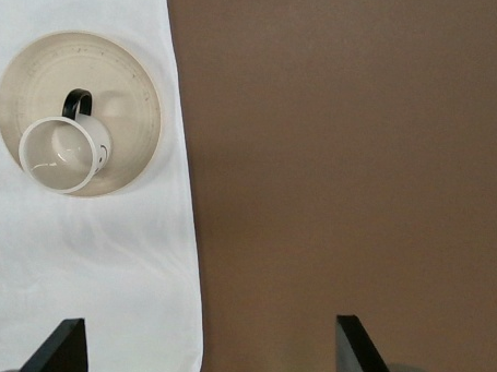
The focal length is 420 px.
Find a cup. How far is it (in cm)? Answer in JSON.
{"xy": [63, 150], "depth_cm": 59.6}
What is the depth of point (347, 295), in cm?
65.1
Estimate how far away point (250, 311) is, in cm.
66.0
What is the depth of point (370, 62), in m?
0.58
